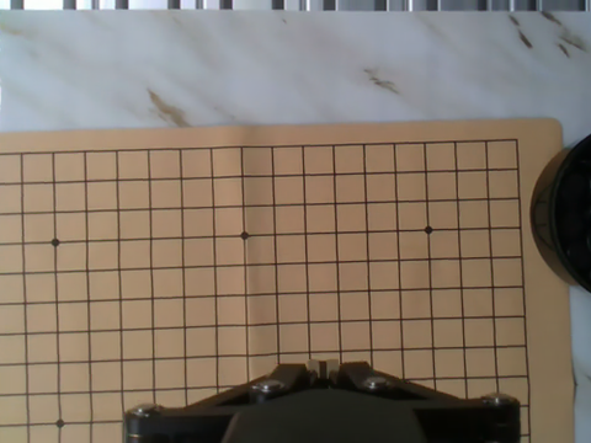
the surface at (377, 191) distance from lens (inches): 16.4
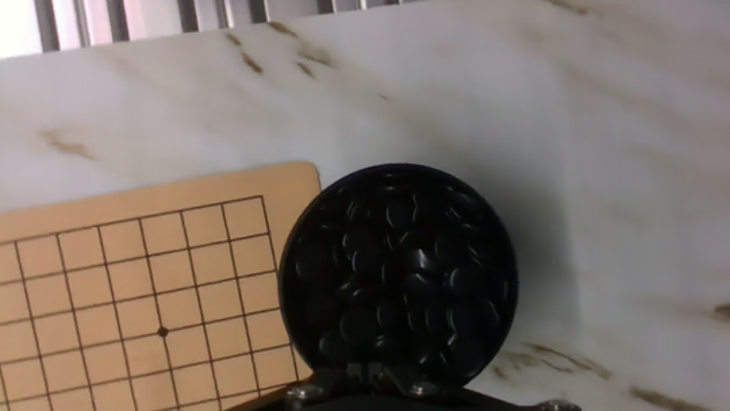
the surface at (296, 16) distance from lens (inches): 14.1
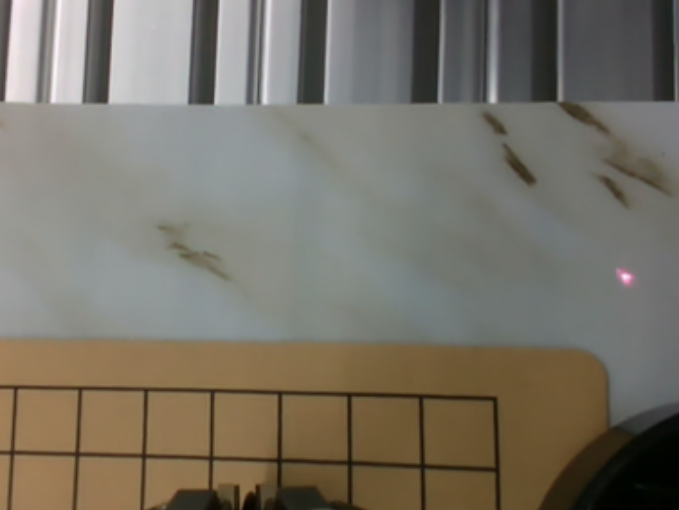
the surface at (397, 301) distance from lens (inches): 11.0
